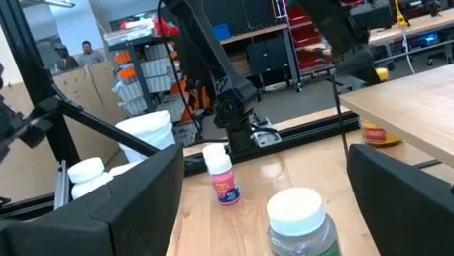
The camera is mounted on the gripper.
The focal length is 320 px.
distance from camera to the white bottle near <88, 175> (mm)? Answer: 494
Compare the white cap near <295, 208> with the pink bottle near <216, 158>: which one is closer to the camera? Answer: white cap
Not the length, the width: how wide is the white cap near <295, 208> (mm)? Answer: 47
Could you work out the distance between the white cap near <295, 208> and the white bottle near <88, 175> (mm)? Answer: 355
